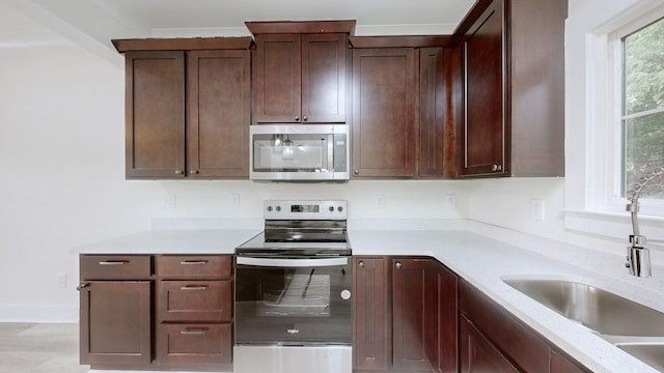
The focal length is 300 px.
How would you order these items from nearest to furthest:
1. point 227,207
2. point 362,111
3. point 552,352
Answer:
point 552,352 → point 362,111 → point 227,207

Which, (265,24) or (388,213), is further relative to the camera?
(388,213)

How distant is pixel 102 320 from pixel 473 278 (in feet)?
6.99

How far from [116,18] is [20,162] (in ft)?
5.35

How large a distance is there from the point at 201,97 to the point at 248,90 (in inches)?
13.6

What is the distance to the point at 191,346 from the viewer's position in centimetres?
186

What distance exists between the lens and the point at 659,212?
112 centimetres

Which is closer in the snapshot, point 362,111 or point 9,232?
point 362,111

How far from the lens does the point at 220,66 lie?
218cm

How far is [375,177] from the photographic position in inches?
85.7

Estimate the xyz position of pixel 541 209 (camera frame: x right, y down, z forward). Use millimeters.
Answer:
(1146, 128, 1662)

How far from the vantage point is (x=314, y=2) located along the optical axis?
7.14 feet

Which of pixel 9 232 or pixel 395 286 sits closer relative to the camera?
pixel 395 286

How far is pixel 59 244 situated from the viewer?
2.71 meters

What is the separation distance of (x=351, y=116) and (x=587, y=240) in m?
1.48

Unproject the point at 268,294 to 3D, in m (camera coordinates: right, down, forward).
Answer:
(-0.38, 0.65, 1.83)

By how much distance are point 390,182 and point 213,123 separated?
1.45 meters

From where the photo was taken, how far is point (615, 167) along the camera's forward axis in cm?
134

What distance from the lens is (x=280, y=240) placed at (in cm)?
214

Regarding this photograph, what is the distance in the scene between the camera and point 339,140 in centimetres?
210

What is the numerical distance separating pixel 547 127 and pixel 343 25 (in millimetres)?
1400

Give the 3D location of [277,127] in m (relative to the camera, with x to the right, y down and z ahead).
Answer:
(-0.38, -0.41, 2.10)

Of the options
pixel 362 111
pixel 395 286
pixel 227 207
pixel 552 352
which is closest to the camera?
pixel 552 352
